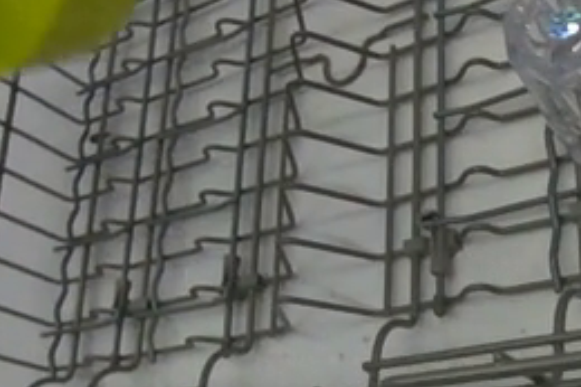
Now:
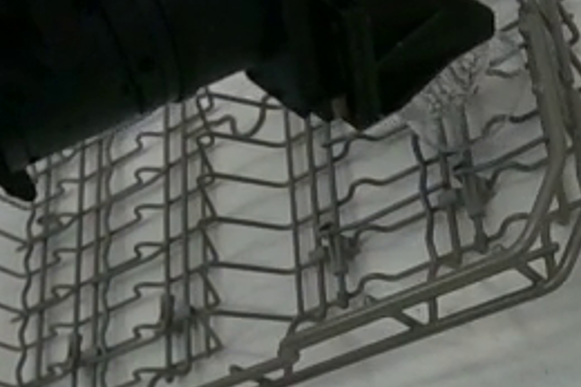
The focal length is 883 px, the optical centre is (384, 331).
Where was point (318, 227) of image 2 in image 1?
[419, 213]
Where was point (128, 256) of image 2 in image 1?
[191, 200]
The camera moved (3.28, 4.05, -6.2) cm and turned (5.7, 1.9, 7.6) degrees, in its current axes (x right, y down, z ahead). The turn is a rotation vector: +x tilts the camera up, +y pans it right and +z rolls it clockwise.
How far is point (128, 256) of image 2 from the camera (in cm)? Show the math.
In image 1: (191, 200)
Lens distortion: small
Corrected for the turn = (191, 200) rotated by (-5.7, -1.9, -7.6) degrees = (152, 316)
Disparity in y = 316 - 256 = 60 px
Pixels from centre = 316 - 331 = -15 px
Depth = (focal length × move down - pixels from centre × move ahead) / disparity = (883 × 4.05 - (-15) × (-6.2)) / 60 = (3576.15 - 93) / 60 = 3483.15 / 60 = 58.1 cm
